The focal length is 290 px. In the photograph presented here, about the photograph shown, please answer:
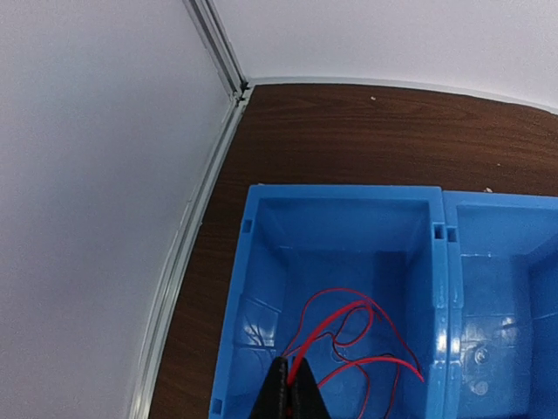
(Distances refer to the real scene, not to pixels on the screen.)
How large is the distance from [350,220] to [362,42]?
0.311 metres

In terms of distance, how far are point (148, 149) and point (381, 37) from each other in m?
0.366

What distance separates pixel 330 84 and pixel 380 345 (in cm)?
38.7

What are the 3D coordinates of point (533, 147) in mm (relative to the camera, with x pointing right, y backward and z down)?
(357, -313, -103)

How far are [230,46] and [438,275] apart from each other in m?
0.467

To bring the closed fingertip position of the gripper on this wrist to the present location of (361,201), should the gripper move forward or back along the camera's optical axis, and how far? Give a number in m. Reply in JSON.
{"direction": "forward", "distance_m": 0.120}

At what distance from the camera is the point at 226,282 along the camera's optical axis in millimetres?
331

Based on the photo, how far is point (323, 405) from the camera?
63 millimetres

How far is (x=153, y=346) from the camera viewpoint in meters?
0.319

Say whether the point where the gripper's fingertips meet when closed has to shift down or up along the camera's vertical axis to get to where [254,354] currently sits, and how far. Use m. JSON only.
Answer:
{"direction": "down", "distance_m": 0.058}

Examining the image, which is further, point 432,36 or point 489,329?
point 432,36

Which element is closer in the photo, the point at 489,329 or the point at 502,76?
the point at 489,329

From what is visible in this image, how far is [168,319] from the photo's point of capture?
1.077 ft

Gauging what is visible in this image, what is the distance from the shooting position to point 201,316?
319 millimetres

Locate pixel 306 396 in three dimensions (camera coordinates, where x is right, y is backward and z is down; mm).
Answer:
(5, -67, 46)

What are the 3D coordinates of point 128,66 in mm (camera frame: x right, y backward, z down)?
(-185, -279, -178)

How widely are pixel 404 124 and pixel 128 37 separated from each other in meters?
0.375

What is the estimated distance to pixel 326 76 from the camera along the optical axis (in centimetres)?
45.4

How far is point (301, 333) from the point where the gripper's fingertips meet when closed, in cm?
20.2

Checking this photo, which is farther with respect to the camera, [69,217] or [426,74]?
[426,74]

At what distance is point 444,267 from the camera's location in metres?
0.177

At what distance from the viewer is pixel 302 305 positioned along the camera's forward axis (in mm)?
296

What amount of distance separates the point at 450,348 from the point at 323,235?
0.503 feet

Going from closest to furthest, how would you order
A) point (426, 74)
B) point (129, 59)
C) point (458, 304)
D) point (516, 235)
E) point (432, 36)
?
point (458, 304) → point (516, 235) → point (129, 59) → point (432, 36) → point (426, 74)

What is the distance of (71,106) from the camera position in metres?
0.219

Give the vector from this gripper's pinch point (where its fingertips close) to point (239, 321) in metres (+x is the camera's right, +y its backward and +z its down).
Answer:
(-0.035, -0.108, 0.021)

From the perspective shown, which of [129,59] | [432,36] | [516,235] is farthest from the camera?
[432,36]
